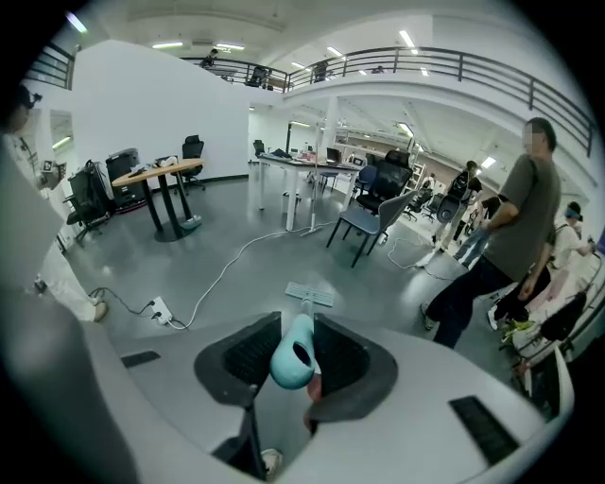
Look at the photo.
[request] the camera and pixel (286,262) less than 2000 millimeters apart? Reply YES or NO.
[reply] YES
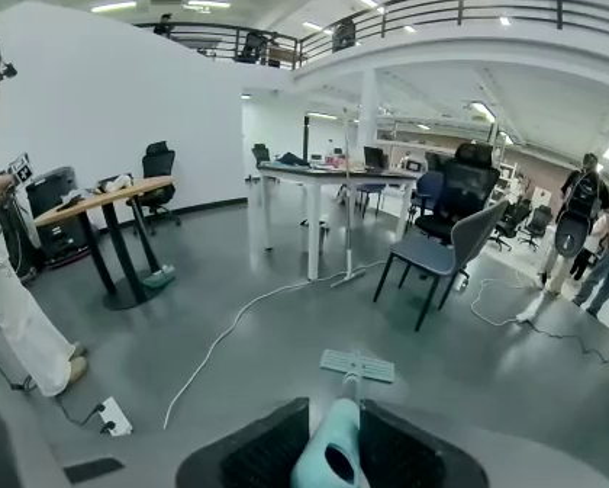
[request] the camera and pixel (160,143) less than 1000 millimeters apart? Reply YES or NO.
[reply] NO
